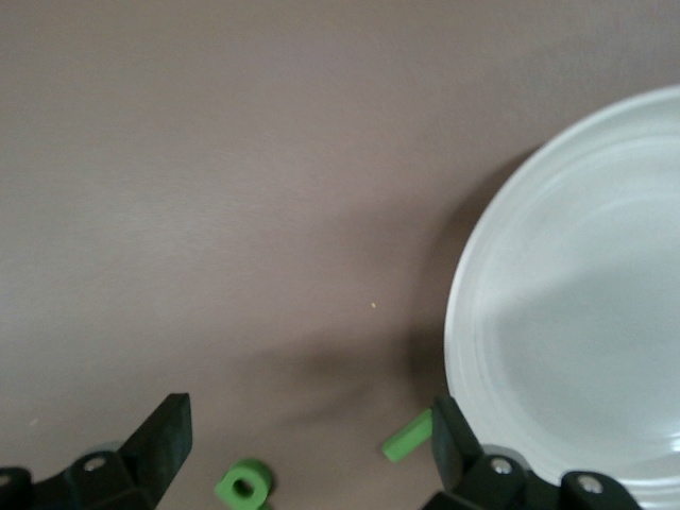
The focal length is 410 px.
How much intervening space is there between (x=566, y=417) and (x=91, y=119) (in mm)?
268

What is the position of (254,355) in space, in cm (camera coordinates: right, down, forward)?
(-4.4, 4.9, 20.6)

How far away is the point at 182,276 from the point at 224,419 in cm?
7.7

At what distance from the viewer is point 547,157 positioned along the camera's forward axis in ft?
0.536

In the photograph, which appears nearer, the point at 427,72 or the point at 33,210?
the point at 427,72

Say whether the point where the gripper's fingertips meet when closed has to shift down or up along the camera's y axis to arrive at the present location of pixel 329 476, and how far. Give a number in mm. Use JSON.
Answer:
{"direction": "down", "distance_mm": 53}

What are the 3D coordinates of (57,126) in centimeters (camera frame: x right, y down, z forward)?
(-14.0, -6.4, 20.0)

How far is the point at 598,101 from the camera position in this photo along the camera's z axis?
0.180m

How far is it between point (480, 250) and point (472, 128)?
2.24 inches

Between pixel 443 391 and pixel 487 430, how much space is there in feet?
0.095

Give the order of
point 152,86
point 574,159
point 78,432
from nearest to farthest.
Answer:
point 574,159, point 152,86, point 78,432

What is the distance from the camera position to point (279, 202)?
0.643 feet

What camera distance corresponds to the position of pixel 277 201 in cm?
19.6

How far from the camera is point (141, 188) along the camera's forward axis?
0.200 meters

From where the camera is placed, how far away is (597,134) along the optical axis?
16.4cm

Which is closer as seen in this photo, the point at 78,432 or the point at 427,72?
the point at 427,72

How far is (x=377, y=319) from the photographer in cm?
19.9

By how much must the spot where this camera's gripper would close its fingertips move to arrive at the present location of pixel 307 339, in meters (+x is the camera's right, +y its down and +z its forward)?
(-0.006, -0.019, 0.039)

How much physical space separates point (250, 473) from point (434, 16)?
23.4 cm

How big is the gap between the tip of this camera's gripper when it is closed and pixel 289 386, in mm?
46

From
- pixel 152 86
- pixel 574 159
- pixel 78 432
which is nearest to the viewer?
pixel 574 159

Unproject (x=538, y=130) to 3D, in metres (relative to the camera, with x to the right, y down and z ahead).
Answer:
(0.088, -0.057, 0.183)

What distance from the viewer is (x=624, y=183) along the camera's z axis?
17.7 centimetres

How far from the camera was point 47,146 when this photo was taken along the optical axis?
0.202 m

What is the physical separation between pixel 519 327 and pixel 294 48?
0.539 ft

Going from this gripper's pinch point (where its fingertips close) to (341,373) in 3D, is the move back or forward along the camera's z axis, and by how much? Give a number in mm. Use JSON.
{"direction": "forward", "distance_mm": 40}
